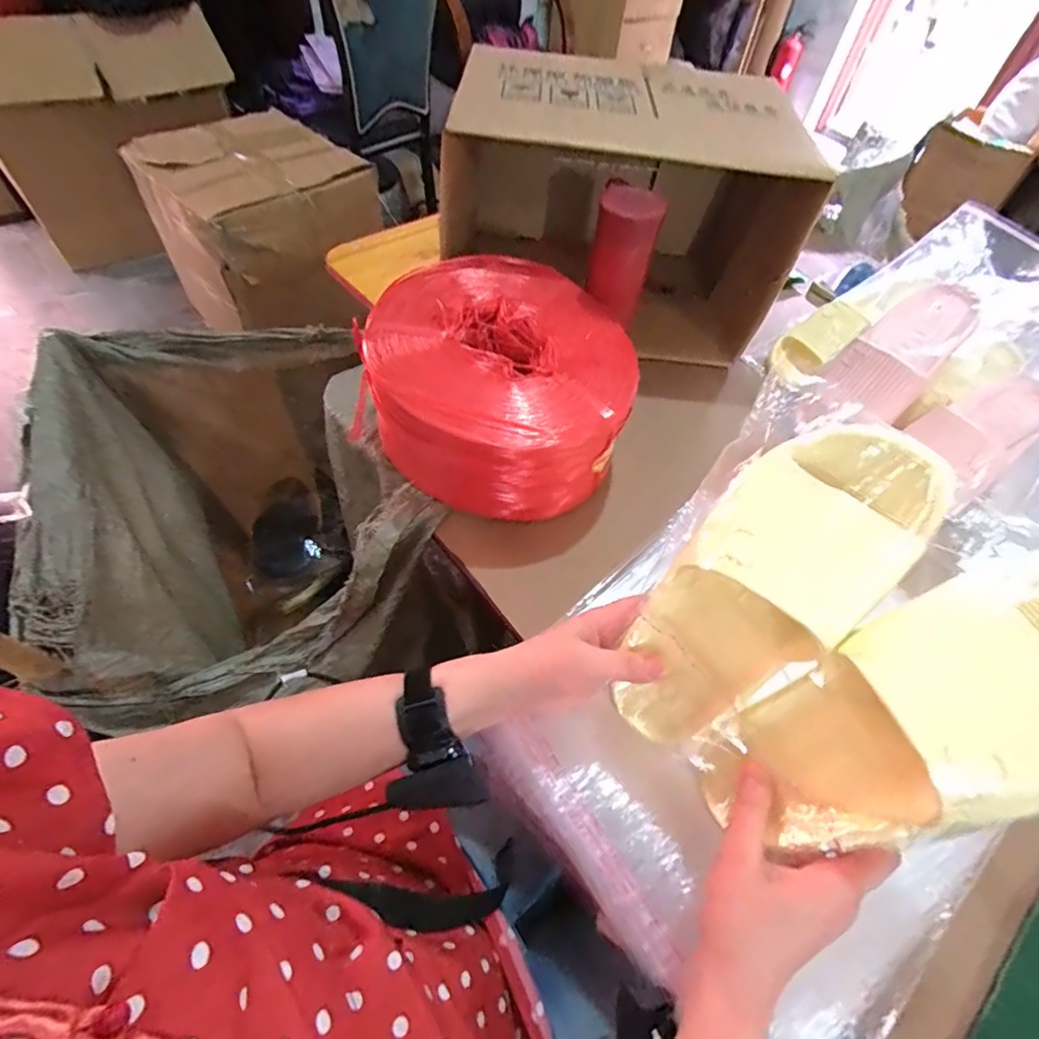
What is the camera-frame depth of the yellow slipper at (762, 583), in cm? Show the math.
Opposite edges: (908, 436), (634, 729)
Actual size across the view ~ 25.0 cm
Size in the image = sqrt((908 - 634)**2 + (729 - 436)**2) = 401 px
Focal length ~ 520 px
Distance = focal length * actual size / size in the image = 520 * 25.0 / 401 = 32.4 cm
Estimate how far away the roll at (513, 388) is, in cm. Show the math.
Opposite edges: (363, 377), (639, 377)
Actual size across the view ~ 29.7 cm
Size in the image = 639 - 363 = 276 px
Distance = focal length * actual size / size in the image = 520 * 29.7 / 276 = 56.0 cm
